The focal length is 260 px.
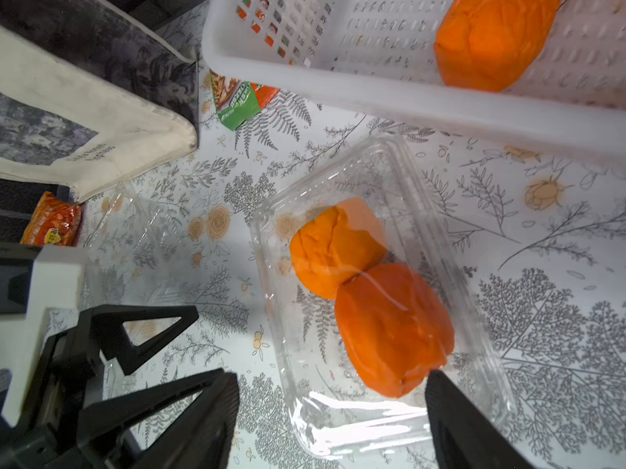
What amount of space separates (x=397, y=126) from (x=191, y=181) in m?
0.281

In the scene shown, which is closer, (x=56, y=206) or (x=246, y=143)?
(x=246, y=143)

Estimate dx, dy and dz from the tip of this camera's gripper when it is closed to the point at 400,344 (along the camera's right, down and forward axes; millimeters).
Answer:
(42, 5, 47)

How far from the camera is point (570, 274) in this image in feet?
0.515

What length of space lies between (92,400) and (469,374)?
0.843ft

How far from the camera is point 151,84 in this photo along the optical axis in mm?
376

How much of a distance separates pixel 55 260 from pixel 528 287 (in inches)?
11.48

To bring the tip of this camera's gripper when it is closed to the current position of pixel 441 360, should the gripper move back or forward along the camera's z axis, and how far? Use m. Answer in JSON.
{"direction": "forward", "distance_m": 0.048}

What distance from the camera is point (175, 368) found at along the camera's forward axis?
1.105 feet

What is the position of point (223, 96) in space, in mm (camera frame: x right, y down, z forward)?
(-112, -162, 340)

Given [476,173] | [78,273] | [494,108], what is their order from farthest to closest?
[476,173]
[78,273]
[494,108]

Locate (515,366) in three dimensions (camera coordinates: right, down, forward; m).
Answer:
(0.134, 0.081, 0.165)

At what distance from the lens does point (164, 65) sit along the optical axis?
381 mm

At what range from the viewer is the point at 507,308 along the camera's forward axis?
172 millimetres

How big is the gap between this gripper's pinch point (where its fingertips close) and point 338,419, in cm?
16.0

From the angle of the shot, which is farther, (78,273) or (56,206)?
(56,206)

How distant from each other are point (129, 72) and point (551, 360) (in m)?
0.514

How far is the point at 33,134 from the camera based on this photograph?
35.3 centimetres

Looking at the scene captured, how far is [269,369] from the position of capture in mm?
264

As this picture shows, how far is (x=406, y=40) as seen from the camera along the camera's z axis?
0.764 feet

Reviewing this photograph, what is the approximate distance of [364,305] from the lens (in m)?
0.153

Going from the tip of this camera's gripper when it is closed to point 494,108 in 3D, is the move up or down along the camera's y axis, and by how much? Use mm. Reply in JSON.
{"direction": "up", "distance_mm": 99}

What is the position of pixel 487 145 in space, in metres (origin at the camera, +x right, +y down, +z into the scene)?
(0.132, -0.063, 0.191)

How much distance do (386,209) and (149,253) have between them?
1.152 feet

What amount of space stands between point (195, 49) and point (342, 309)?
1.385ft

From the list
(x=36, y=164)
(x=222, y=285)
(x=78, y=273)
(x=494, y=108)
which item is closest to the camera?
(x=494, y=108)

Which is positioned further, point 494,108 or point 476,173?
point 476,173
